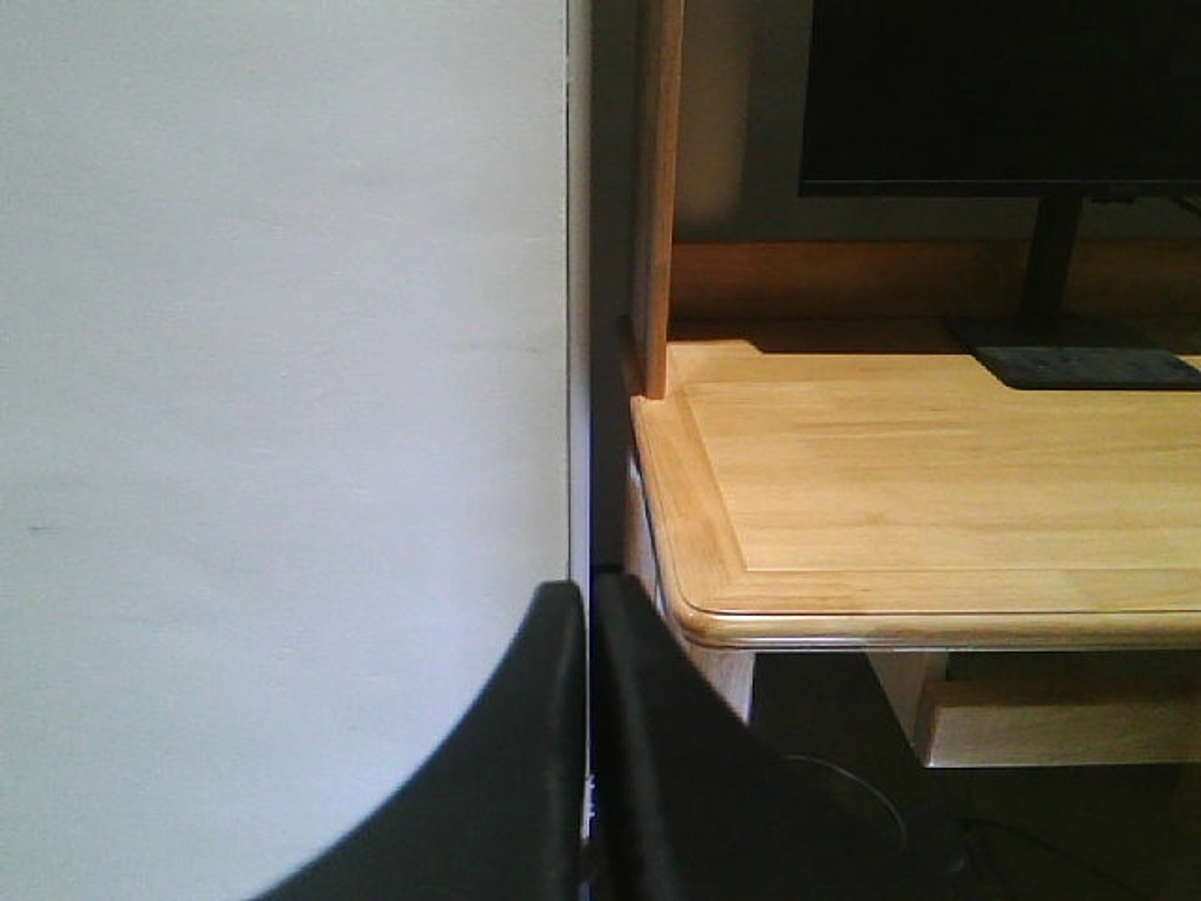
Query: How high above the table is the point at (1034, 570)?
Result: Approx. 0.0 cm
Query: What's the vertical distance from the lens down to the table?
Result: Approx. 29.7 cm
